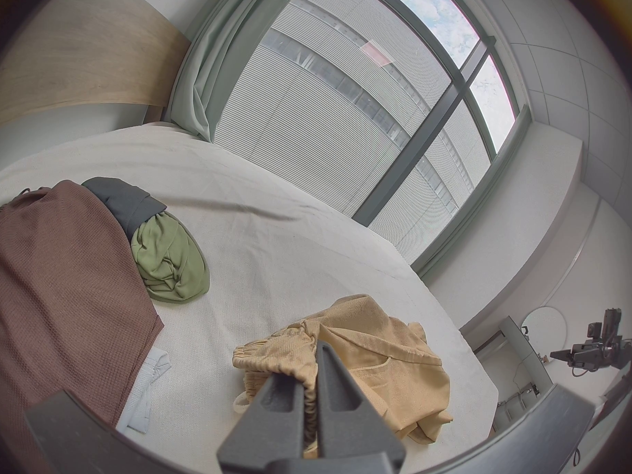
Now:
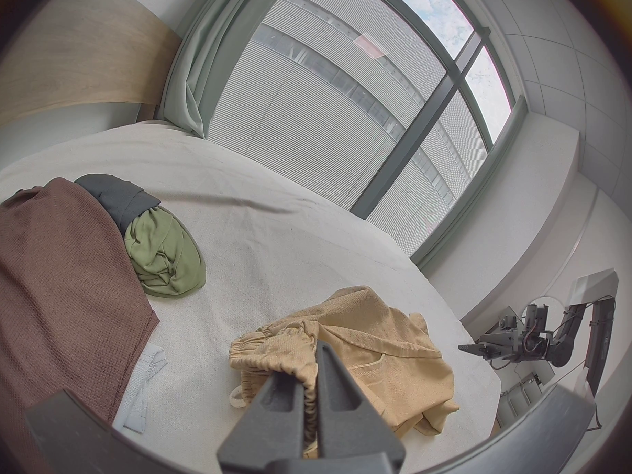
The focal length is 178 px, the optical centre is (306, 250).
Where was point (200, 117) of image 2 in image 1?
[207, 120]
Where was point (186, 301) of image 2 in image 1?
[190, 307]
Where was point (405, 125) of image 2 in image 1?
[409, 133]
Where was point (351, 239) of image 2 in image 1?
[352, 247]
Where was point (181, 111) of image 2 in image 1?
[188, 114]
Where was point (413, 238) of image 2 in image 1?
[415, 246]
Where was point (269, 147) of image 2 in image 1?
[274, 152]
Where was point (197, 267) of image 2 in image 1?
[201, 274]
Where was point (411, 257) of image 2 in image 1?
[411, 265]
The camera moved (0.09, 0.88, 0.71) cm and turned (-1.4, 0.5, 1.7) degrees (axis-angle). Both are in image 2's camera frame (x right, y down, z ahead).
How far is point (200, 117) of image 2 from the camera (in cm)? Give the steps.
Same point in image 1: (207, 120)
Lens distortion: too large to triangulate
Depth by eye: about 71.5 cm
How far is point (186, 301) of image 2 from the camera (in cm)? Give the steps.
Same point in image 1: (190, 307)
Lens distortion: too large to triangulate
Depth by eye: about 19.1 cm
